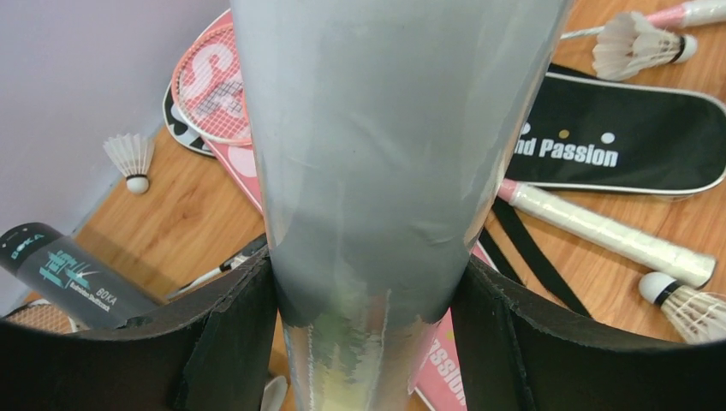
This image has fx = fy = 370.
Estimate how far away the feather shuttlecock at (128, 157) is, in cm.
51.1
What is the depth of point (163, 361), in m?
0.058
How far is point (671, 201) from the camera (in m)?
0.336
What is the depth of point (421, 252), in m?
0.090
